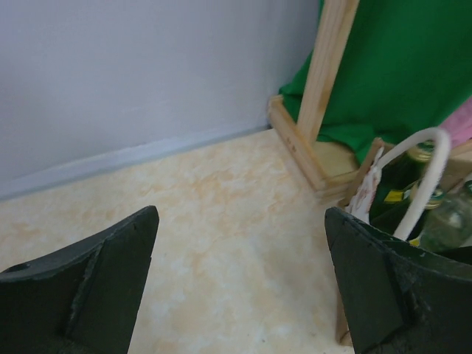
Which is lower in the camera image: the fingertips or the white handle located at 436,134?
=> the fingertips
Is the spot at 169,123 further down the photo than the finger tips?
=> no
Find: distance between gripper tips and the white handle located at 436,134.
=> 7.8 inches
